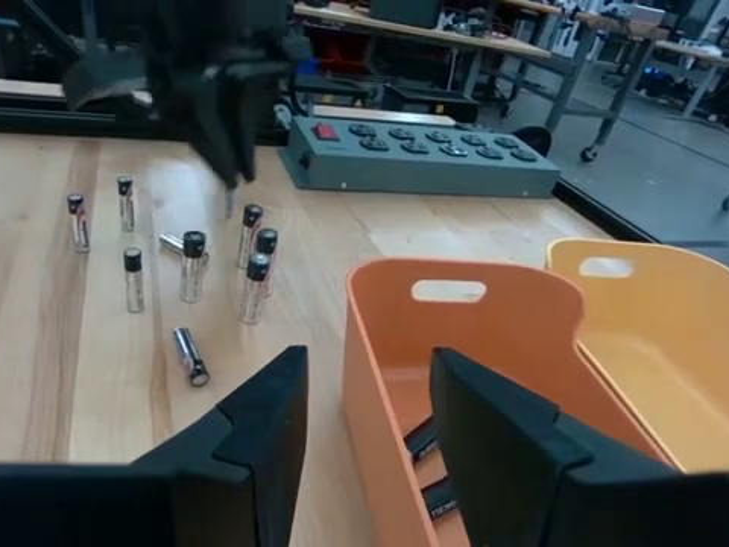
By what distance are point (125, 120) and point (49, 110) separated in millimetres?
81

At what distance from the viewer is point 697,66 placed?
200.04 inches

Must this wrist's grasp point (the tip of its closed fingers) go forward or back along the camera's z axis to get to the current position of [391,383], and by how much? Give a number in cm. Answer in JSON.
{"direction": "forward", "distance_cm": 18.9}

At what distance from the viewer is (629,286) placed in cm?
37.4

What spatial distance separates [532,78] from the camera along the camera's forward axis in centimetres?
411.3

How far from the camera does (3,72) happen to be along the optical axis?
1990 millimetres

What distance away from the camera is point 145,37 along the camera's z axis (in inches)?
12.00

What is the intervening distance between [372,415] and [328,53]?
339.3 cm

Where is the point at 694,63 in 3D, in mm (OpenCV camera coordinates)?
(3234, -2071, 5089)

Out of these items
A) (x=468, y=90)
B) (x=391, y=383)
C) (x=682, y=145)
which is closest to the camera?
(x=391, y=383)

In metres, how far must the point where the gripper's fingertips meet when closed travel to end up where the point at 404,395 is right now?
0.192

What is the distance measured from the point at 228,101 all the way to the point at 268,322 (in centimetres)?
15.4

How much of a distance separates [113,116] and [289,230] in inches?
10.11

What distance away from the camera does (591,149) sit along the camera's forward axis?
3.682 metres

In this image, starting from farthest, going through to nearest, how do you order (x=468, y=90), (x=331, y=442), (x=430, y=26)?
(x=468, y=90), (x=430, y=26), (x=331, y=442)

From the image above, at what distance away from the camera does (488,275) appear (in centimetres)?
29.1

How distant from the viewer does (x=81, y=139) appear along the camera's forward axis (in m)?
0.494

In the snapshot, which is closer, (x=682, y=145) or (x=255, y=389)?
(x=255, y=389)

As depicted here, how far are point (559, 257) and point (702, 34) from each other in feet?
19.092

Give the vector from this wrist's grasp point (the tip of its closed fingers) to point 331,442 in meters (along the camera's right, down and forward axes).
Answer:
(-0.019, 0.070, 0.148)

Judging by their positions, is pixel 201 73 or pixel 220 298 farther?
pixel 220 298

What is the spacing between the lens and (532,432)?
0.069 m

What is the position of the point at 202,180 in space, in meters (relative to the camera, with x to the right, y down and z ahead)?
(-0.161, -0.092, 0.476)

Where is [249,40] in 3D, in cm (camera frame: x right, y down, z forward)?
(-7.8, -15.8, 32.7)

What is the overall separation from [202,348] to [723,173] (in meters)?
4.981

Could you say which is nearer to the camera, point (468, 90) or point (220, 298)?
point (220, 298)

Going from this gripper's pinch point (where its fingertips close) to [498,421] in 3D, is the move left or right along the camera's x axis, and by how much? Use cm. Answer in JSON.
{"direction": "right", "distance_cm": 1.8}
